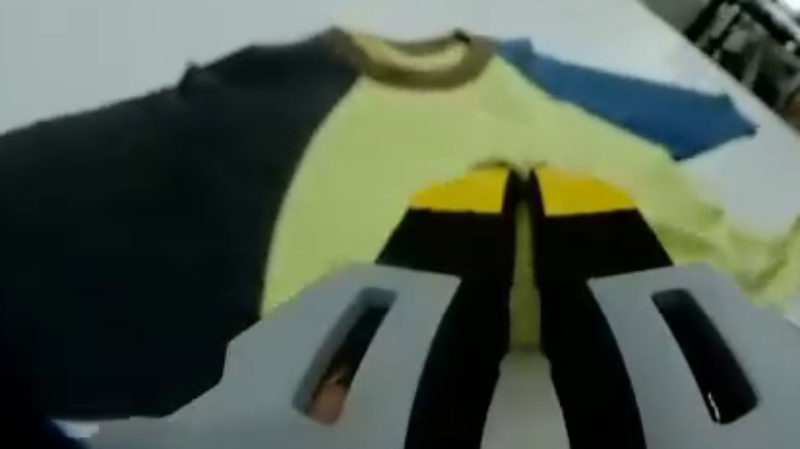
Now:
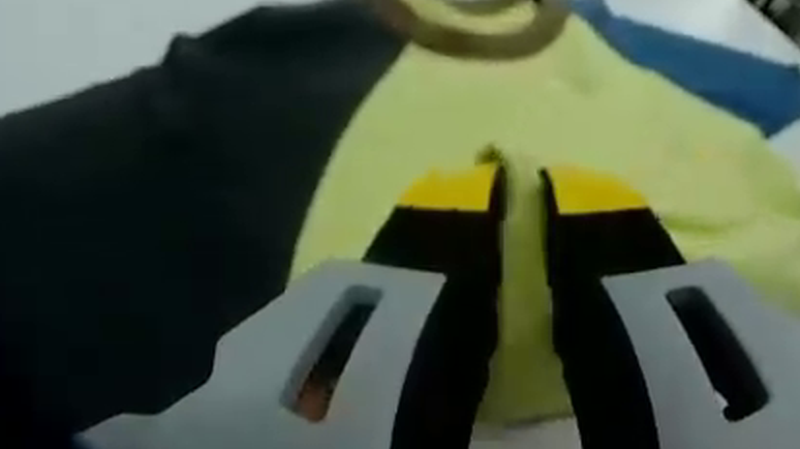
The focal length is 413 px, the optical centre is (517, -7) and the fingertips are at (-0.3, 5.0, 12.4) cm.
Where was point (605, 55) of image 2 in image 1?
[525, 89]
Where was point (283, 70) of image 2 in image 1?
[270, 94]
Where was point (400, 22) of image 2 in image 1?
[356, 60]
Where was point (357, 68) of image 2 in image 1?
[315, 96]
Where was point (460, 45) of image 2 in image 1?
[401, 79]
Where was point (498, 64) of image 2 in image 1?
[433, 96]
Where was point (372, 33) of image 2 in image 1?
[333, 68]
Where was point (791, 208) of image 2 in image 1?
[699, 223]
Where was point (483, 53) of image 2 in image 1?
[420, 86]
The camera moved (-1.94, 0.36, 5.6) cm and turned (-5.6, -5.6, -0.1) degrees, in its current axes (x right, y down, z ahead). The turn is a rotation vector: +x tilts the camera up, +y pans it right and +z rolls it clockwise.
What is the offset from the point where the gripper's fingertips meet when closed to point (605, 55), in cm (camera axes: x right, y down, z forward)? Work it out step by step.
In image 1: (525, 89)
Lens distortion: small
Without the rotation = (525, 89) rotated by (5.6, 5.6, 0.1) degrees = (565, 48)
Shift in x = 565 − 605 = -40 px
Pixels from centre = 565 − 517 = 48 px
Depth = (focal length × move right − pixels from centre × move ahead) / shift = (413 × (-1.94) − 48 × 5.6) / (-40) = (-801.22 − 268.8) / (-40) = -1070.02 / (-40) = 26.8 cm
Right of the camera = (x − centre x) × depth / focal length = (605 − 517) × 26.8 / 413 = 5.7 cm
Down from the camera = (y − centre y) × depth / focal length = (55 − (-7)) × 26.8 / 413 = 4.0 cm
From the fingertips = (right, down, depth) − fingertips = (5.7, 4.0, 26.8) − (-0.3, 5.0, 12.4) = (6.0, -1.0, 14.4) cm
Would the fingertips close on that exact spot? no
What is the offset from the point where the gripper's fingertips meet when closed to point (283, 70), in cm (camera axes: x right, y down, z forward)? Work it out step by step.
In image 1: (270, 94)
Lens distortion: too large to triangulate
Estimated depth ≈ 14.0 cm
Right of the camera ≈ -9.1 cm
Down from the camera ≈ 3.0 cm
From the fingertips = (right, down, depth) − fingertips = (-9.1, 3.0, 14.0) − (-0.3, 5.0, 12.4) = (-8.8, -2.0, 1.6) cm
Would the fingertips close on that exact spot? no
